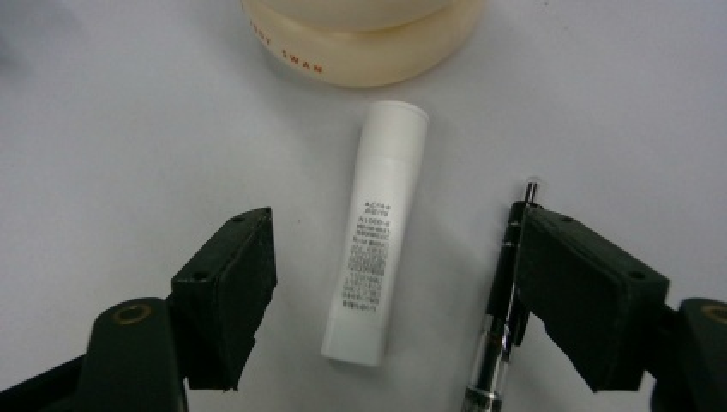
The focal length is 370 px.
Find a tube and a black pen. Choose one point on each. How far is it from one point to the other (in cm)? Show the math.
Tube: pixel (378, 232), depth ≈ 12.3 cm
Black pen: pixel (504, 290), depth ≈ 12.8 cm
Difference across the image ≈ 4.9 cm
Depth difference = 12.8 - 12.3 = 0.5 cm
Straight-line distance = √(difference across the image² + depth difference²) = √(4.9² + 0.5²) = 4.9 cm
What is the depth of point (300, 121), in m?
0.158
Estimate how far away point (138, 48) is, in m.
0.171
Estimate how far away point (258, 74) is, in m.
0.164
